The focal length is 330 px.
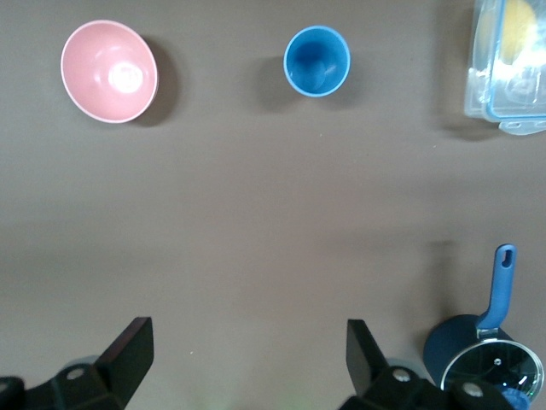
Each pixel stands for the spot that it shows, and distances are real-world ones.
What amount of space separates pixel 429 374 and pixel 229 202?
0.52m

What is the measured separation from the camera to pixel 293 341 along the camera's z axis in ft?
2.07

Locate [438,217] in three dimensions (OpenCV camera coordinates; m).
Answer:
(0.283, 0.019, 0.571)

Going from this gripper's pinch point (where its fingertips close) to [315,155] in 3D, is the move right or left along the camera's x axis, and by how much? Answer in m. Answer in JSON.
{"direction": "right", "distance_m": 0.077}

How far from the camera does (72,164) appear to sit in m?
0.55

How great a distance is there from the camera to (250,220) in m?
0.57

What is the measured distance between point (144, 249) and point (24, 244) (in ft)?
0.71

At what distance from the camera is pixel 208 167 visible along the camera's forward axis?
550 millimetres

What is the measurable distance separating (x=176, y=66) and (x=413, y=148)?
0.40 meters

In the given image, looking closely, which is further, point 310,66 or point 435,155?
point 435,155

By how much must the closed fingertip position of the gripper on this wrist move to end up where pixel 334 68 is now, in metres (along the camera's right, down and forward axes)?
(0.097, -0.258, 0.310)

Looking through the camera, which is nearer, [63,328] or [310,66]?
[310,66]

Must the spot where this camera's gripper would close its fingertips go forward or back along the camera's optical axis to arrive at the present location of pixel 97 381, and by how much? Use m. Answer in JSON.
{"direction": "back", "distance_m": 0.059}

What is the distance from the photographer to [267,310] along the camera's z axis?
615 mm

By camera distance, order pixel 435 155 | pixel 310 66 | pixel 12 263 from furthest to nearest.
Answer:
1. pixel 12 263
2. pixel 435 155
3. pixel 310 66

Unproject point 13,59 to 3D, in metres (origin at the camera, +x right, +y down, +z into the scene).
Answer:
(-0.407, -0.228, 0.509)

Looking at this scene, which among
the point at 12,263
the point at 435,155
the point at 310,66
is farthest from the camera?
the point at 12,263

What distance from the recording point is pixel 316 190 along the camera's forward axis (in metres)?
0.56

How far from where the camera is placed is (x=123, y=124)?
1.748 ft

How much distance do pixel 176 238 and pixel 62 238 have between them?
7.98 inches

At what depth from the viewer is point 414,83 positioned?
0.52 metres

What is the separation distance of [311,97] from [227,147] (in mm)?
157

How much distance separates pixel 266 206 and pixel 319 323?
0.25m

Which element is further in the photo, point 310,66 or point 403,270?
point 403,270

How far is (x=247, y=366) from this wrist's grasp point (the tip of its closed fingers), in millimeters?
547

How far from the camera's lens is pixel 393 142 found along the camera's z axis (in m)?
0.54

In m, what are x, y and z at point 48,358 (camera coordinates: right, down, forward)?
(-0.445, 0.298, 0.642)
